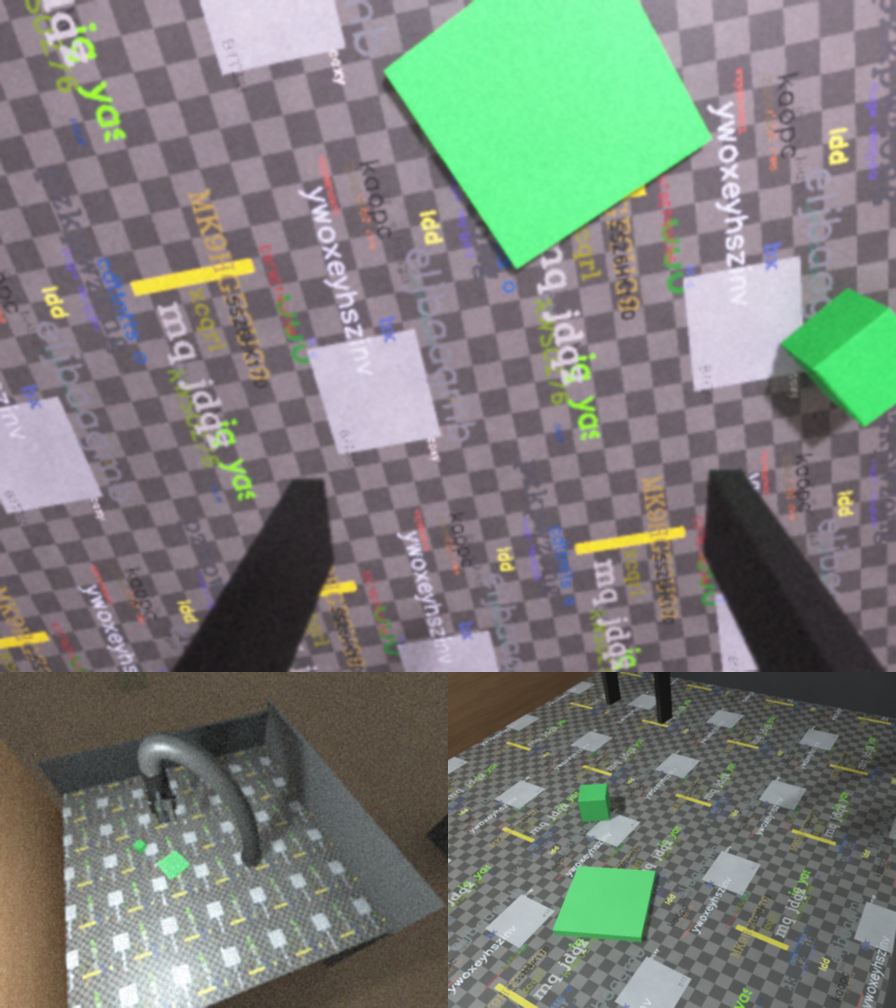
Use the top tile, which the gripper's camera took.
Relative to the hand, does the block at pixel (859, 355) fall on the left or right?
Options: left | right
right
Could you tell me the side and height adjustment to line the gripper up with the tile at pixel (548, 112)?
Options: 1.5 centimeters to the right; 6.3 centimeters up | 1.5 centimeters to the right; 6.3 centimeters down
1.5 centimeters to the right; 6.3 centimeters up
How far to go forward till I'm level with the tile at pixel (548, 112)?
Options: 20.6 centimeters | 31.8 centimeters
20.6 centimeters
